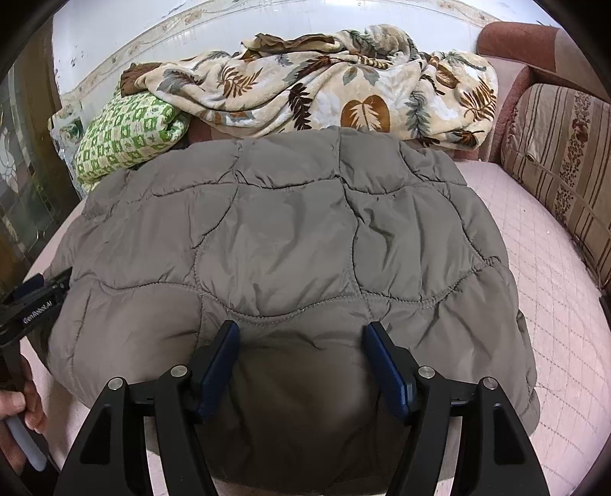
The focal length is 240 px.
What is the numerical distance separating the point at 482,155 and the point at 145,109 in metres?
0.895

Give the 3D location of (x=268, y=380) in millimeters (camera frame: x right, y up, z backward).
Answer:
(-14, -49, -90)

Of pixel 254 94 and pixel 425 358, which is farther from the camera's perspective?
pixel 254 94

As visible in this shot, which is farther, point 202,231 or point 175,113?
point 175,113

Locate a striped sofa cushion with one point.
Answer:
[561, 160]

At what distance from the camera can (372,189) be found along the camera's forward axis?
6.65 inches

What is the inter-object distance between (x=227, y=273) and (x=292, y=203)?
6.5cm

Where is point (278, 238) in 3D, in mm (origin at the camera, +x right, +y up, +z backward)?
(-13, 14, -131)

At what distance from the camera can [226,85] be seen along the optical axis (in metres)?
0.410

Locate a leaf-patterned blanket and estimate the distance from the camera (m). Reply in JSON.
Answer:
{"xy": [325, 87], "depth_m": 0.414}

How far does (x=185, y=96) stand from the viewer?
0.403 meters

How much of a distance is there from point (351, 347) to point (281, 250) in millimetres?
62

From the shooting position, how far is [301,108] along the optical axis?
43.3 cm

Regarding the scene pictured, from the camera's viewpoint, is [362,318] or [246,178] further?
[246,178]

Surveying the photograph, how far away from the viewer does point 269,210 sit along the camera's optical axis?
146mm

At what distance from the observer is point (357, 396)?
0.087 metres

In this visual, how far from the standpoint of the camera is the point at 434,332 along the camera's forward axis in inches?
4.07

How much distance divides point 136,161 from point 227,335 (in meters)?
0.673

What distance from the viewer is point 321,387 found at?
0.292 feet
